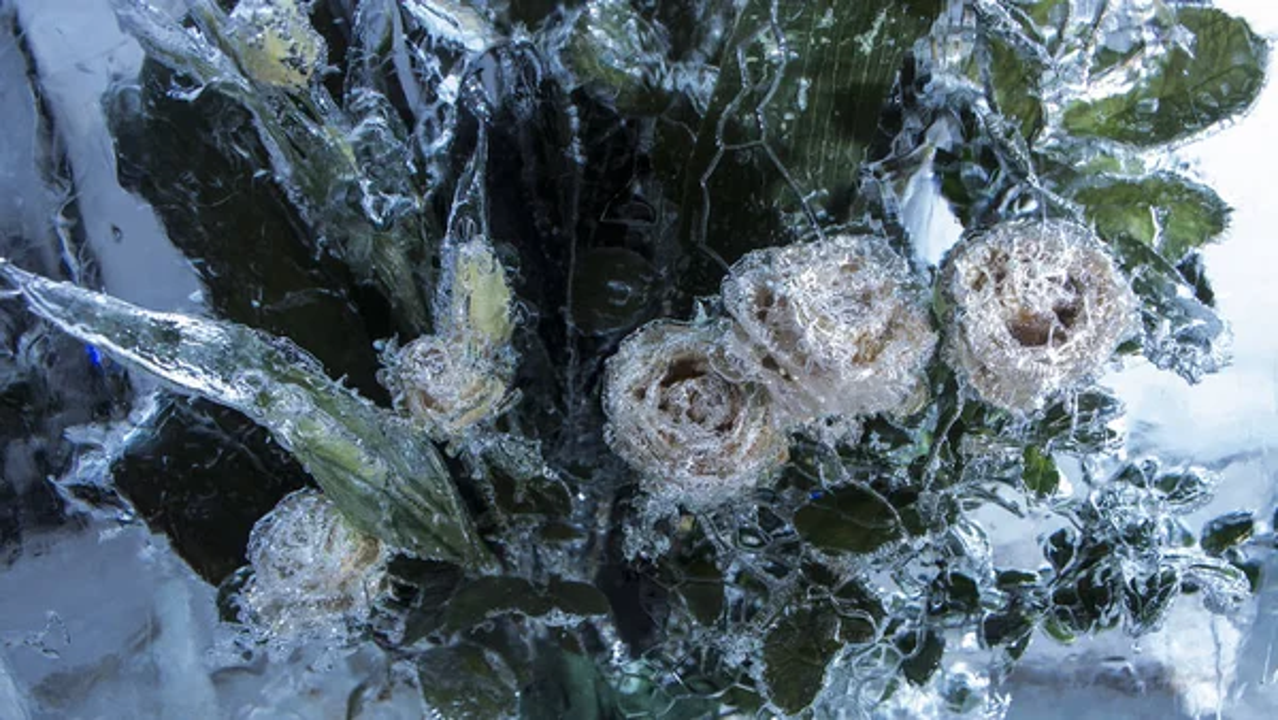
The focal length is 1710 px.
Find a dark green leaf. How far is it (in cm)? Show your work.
Pixel: (520, 599)
Edges: (448, 603), (605, 597)
Apparent size = sqrt((605 - 448)^2 + (603 - 597)^2) = 157 px
True size: about 4.8 cm
Distance from the camera = focal length * true size / apparent size = 1710 * 4.8 / 157 = 52.3 cm
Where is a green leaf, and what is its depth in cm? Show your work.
Pixel: (1155, 211)
Edges: (1074, 197), (1227, 222)
Apparent size = sqrt((1227 - 1074)^2 + (222 - 197)^2) = 155 px
True size: about 4.8 cm
Distance from the camera = focal length * true size / apparent size = 1710 * 4.8 / 155 = 53.0 cm
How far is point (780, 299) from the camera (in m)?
0.45
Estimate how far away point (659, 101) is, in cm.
51.3
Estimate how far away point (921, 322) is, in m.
0.46
